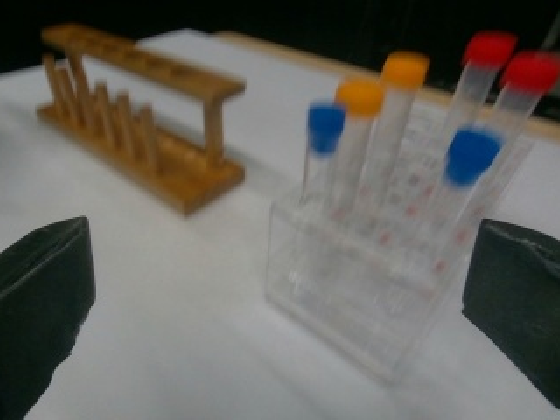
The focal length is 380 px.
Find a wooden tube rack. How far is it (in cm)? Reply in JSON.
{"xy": [184, 170], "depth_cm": 30.9}
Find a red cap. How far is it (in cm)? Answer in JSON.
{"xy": [490, 48], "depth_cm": 19.8}
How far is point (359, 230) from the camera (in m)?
0.172
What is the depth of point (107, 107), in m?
0.309
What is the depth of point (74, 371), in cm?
19.1
